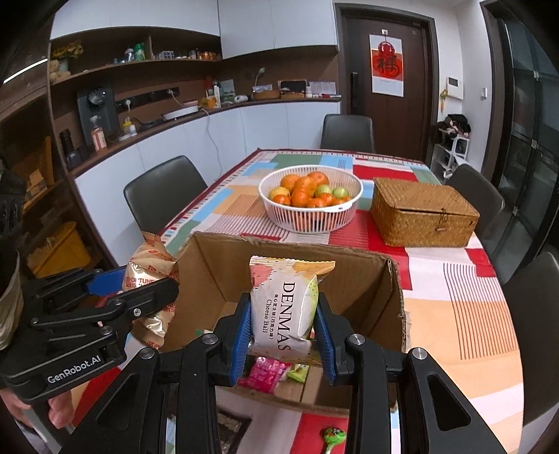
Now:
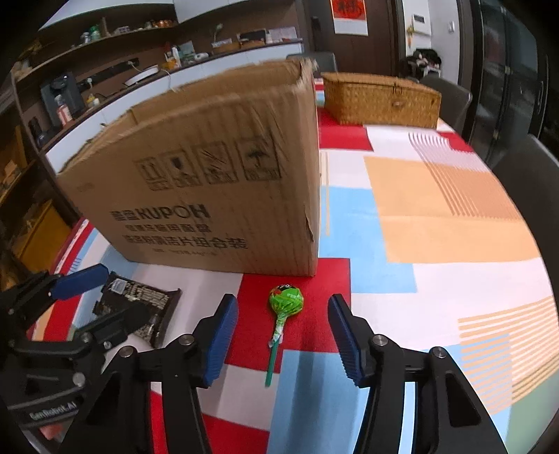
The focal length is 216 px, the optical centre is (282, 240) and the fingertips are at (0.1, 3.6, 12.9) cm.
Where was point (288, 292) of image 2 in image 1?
[338, 435]
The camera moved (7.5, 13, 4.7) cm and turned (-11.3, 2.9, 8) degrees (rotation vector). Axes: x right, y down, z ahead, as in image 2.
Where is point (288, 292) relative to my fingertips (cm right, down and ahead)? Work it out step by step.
In image 1: (338, 435)
Lens distortion: too large to triangulate
Estimated depth ≈ 15.1 cm
Right of the camera = (x - centre x) · depth / focal length = (288 - 282) · 15.1 / 216 = 0.4 cm
Down from the camera = (y - centre y) · depth / focal length = (292 - 240) · 15.1 / 216 = 3.6 cm
From the fingertips = (right, down, depth) - fingertips = (0.4, 3.6, 15.1) - (0.1, 3.6, 12.9) = (0.3, 0.0, 2.2) cm
Is that point where the fingertips would close? no
